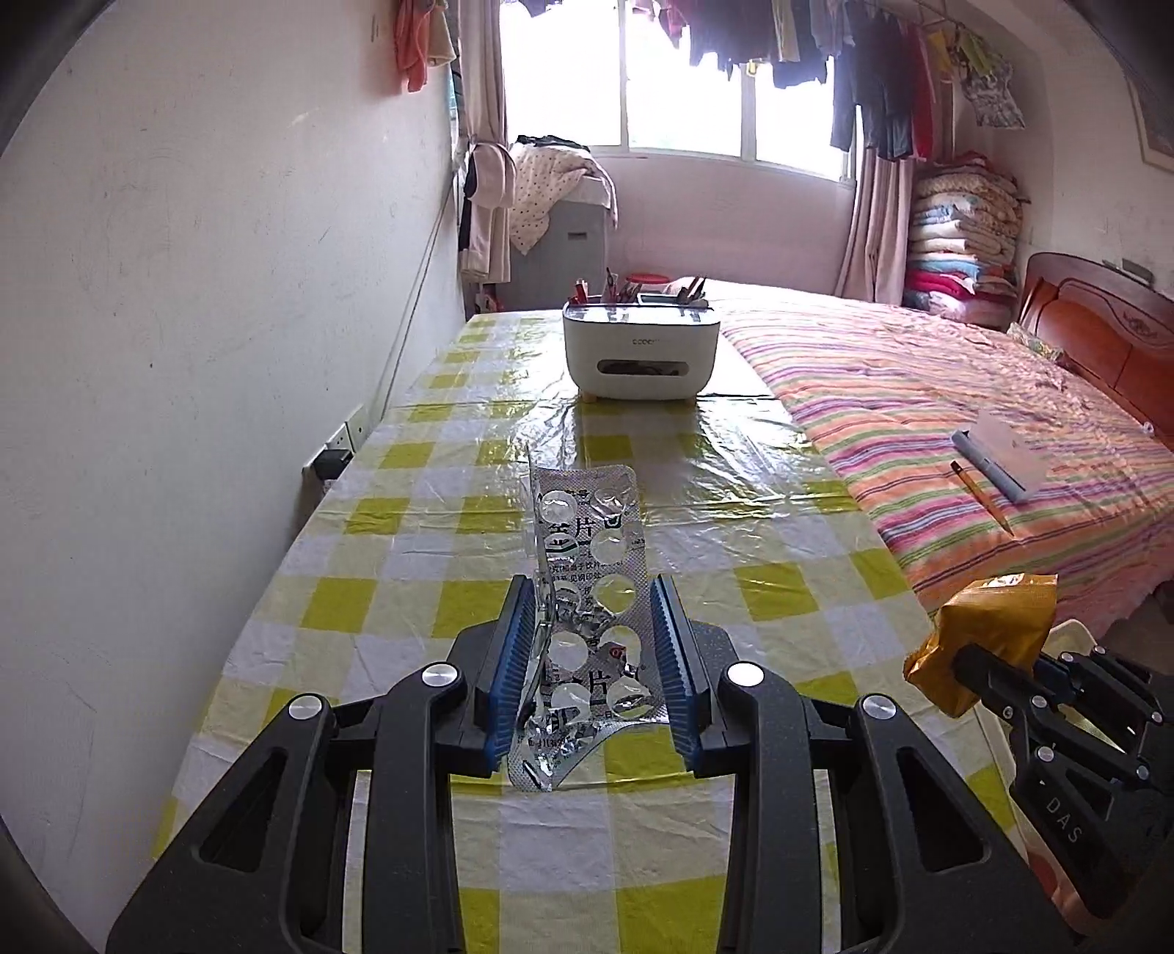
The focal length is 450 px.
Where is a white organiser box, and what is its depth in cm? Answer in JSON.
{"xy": [640, 353], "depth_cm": 53.4}
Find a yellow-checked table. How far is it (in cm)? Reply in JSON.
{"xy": [412, 588], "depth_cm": 32.5}
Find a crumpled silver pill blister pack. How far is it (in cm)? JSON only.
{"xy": [588, 602], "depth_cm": 11.8}
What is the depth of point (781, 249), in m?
2.396
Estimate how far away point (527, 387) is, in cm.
64.7
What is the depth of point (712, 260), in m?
2.466
